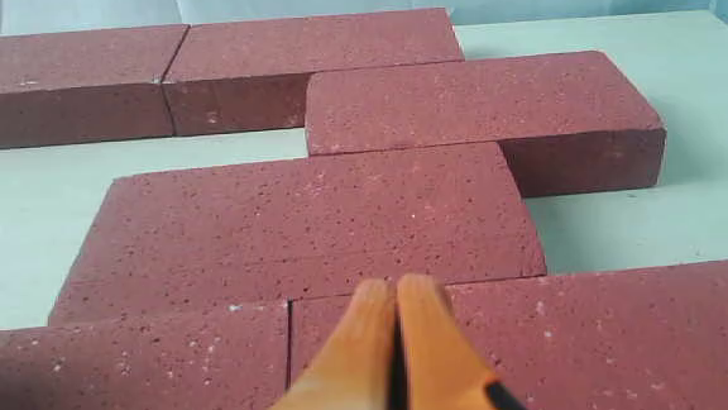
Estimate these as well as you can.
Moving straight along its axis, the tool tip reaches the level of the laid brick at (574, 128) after 11.2 in.
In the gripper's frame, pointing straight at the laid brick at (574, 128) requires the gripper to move down.
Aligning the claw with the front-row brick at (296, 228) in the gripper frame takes 2.1 in left and 3.1 in down.
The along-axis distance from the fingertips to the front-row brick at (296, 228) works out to 7.9 in.
